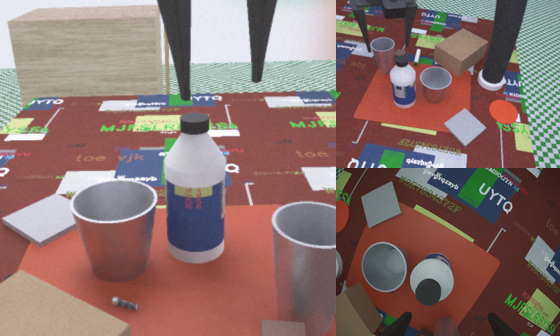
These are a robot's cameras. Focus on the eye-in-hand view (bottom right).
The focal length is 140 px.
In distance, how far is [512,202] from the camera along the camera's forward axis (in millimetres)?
306

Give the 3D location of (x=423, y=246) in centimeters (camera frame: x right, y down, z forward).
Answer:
(-5.3, -1.2, 30.9)

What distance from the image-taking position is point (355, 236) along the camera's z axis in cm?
30.6

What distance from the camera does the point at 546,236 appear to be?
1.032 ft

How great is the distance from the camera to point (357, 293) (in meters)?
0.279

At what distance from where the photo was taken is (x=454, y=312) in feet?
1.062

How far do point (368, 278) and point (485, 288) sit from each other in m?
0.255

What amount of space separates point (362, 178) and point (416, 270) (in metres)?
0.297

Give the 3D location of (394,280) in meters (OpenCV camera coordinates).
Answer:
(-0.108, 0.055, 0.271)

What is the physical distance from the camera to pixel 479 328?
0.333 metres

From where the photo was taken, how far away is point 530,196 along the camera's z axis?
30.5 cm

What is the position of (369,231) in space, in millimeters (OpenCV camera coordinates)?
(-182, -53, 303)

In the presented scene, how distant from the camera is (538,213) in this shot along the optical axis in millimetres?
309

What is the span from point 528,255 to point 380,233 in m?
0.354

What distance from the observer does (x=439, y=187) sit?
301 millimetres
